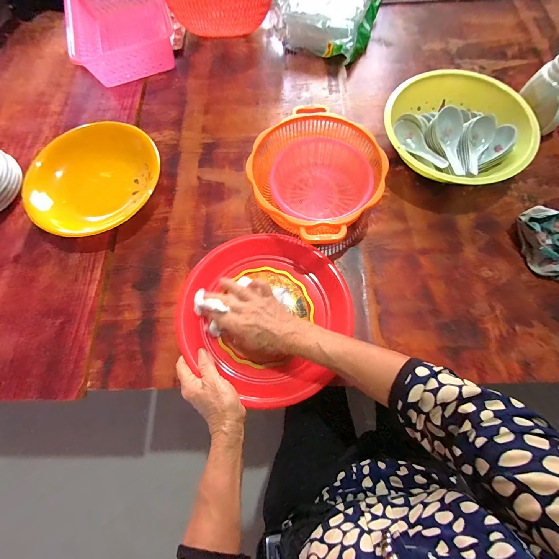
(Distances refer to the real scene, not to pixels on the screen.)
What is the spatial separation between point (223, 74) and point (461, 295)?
2.182ft

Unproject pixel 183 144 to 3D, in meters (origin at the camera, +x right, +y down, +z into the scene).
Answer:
(-0.195, -0.276, 0.562)

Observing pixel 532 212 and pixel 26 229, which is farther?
pixel 26 229

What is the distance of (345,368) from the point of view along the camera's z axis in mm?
322

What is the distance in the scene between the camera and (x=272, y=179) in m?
0.474

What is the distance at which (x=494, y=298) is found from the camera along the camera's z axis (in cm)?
43.1

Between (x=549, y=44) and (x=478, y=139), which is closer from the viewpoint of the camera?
(x=478, y=139)

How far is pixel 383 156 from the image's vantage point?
438 mm

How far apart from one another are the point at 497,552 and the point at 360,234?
1.304 ft

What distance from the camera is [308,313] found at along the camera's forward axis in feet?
1.439

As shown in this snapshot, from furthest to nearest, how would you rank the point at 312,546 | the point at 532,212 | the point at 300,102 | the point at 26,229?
the point at 300,102 > the point at 26,229 > the point at 532,212 > the point at 312,546

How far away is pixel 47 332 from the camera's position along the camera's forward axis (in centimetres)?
44.9

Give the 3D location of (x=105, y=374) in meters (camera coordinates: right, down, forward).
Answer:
(-0.266, 0.145, 0.420)

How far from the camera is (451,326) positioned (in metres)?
0.424

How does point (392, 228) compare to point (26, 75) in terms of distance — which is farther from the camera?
point (26, 75)

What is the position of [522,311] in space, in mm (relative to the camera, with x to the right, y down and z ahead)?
(377, 49, 426)

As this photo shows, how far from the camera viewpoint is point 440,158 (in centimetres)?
47.0

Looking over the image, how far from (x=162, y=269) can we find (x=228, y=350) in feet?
0.596

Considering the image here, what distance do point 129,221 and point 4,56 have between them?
604mm

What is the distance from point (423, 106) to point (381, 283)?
0.385 meters

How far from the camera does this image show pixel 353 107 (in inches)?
22.90

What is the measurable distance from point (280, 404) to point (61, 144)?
59.4cm

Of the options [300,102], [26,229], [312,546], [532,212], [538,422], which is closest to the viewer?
[538,422]
